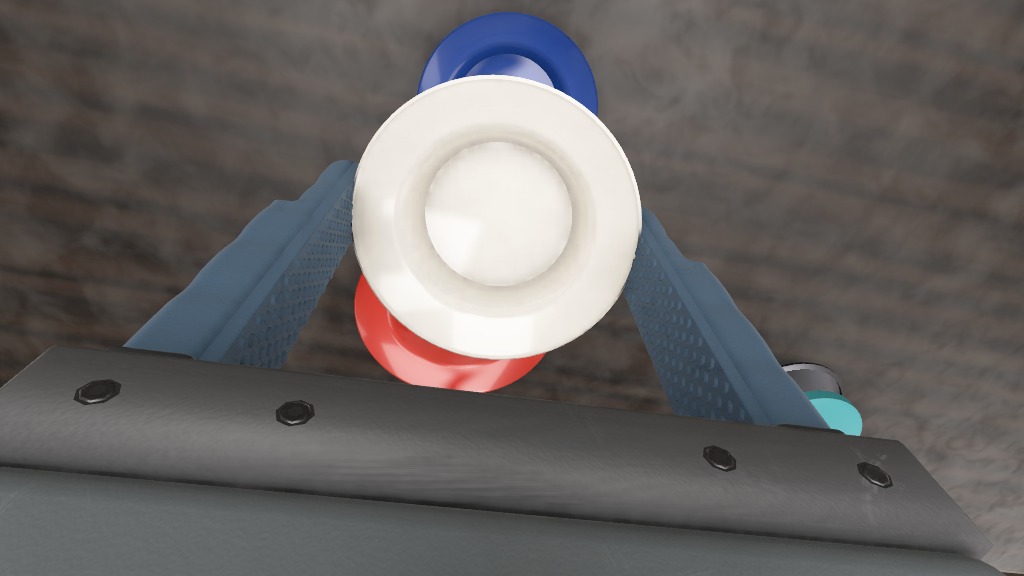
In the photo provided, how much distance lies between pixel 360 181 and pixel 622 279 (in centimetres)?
9.6

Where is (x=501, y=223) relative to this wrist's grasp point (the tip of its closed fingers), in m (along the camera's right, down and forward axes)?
(0.003, 0.004, -0.002)

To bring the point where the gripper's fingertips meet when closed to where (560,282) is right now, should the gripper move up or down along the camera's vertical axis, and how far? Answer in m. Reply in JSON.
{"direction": "down", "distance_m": 0.026}

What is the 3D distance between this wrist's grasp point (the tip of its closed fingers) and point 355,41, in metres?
0.299

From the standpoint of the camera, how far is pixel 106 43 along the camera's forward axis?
422 millimetres

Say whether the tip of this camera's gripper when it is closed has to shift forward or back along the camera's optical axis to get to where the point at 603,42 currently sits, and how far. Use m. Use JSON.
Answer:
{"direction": "forward", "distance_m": 0.225}

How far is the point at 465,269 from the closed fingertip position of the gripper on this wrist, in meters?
0.024

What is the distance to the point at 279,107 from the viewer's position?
1.473 feet

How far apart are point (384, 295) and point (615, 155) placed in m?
0.095

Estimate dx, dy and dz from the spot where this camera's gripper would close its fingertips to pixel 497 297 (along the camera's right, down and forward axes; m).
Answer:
(0.002, 0.032, 0.003)

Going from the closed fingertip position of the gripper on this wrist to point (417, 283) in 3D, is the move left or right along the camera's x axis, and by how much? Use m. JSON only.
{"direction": "left", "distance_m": 0.028}

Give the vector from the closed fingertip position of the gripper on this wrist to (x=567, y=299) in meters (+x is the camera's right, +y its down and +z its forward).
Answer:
(0.028, 0.032, -0.008)

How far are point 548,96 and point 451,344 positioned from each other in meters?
0.094

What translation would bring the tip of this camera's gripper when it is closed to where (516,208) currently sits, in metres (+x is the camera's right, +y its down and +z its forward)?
(0.009, -0.001, -0.005)

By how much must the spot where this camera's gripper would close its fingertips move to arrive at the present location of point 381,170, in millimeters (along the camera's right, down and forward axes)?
(-37, -11, -24)

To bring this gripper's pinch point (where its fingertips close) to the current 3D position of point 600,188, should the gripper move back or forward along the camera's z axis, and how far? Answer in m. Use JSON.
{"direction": "back", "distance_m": 0.024}

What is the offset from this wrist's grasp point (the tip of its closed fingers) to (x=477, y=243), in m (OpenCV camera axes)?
(-0.006, 0.011, 0.001)

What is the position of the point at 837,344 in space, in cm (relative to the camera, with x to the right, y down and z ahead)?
(35.2, 6.1, 58.6)

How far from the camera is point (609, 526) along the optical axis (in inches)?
2.51

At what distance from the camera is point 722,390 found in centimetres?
11.5
